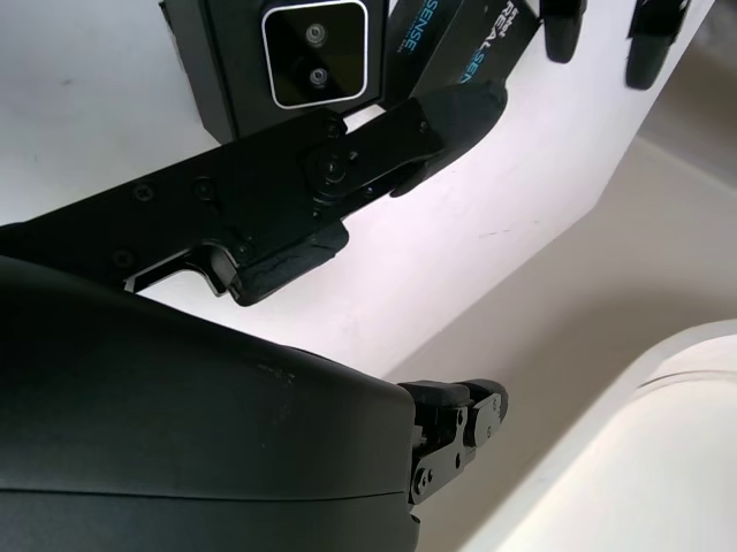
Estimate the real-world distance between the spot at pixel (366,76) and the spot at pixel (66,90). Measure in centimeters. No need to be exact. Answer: Approximately 12 cm.
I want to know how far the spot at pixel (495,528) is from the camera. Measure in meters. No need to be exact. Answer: Approximately 0.57 m.
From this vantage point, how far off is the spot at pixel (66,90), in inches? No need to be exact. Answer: It's roughly 7 in from the lens.
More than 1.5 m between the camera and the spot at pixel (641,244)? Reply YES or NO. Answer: NO
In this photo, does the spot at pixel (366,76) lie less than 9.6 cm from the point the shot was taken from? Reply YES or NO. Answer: NO
